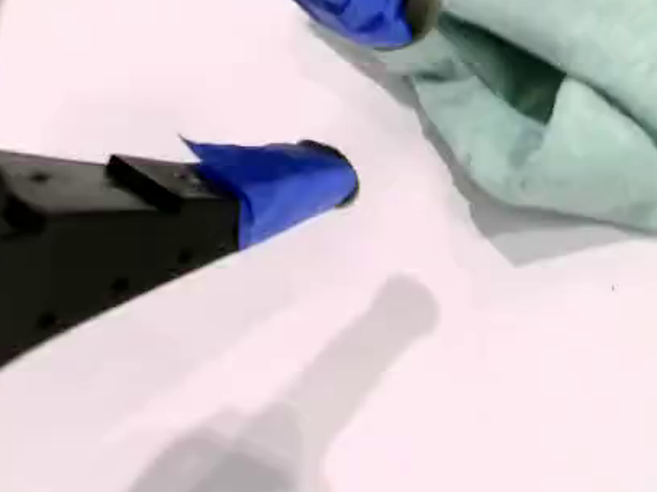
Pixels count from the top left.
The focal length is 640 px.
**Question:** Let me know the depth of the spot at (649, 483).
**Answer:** 0.105 meters

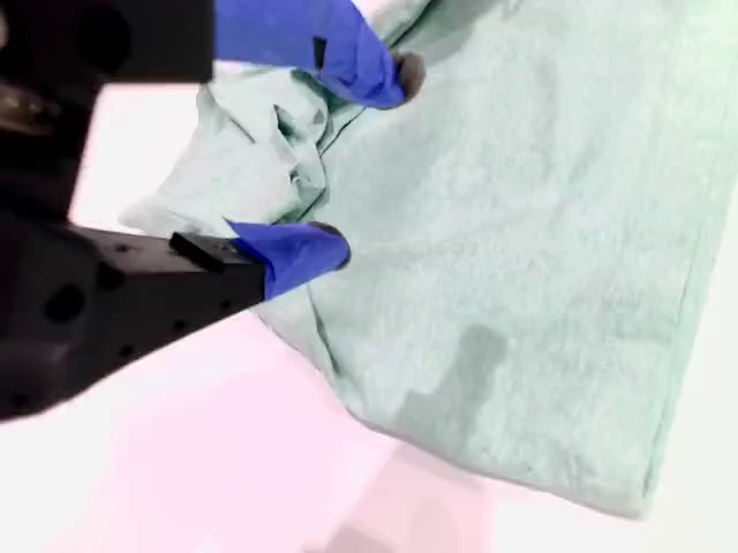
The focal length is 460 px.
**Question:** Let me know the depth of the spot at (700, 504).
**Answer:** 0.101 meters

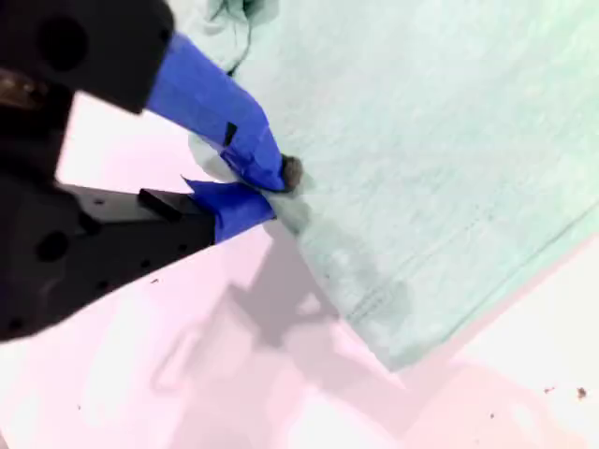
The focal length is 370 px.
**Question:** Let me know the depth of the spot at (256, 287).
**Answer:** 0.160 meters

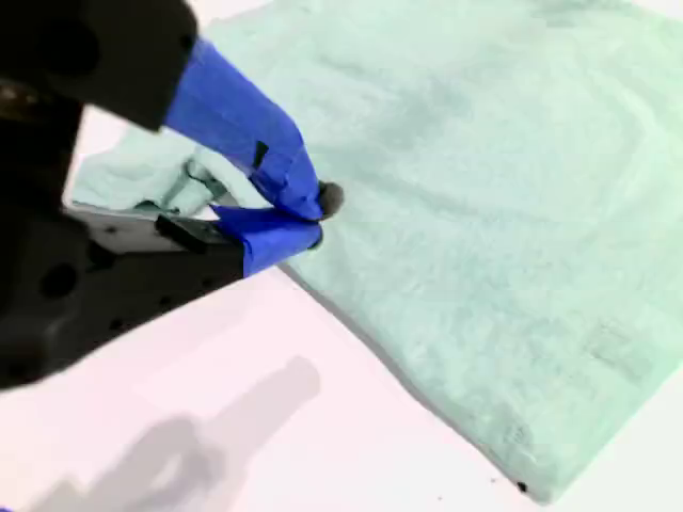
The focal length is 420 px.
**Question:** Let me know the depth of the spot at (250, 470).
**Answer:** 0.141 meters

